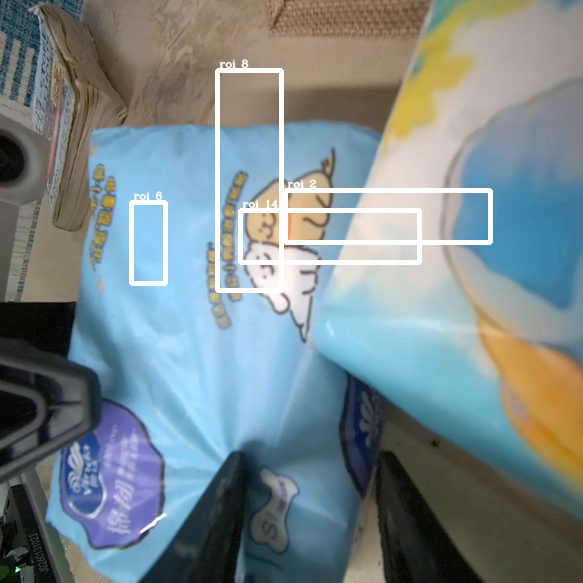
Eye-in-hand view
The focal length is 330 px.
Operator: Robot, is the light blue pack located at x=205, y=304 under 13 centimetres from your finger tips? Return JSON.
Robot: {"value": true}
